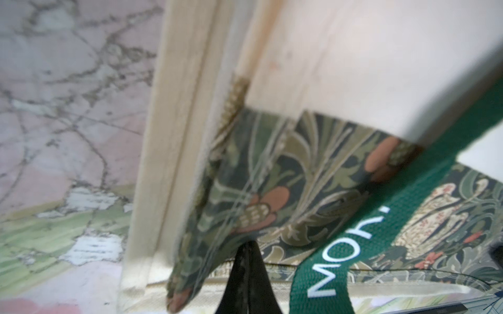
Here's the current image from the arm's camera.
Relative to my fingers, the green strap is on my right.
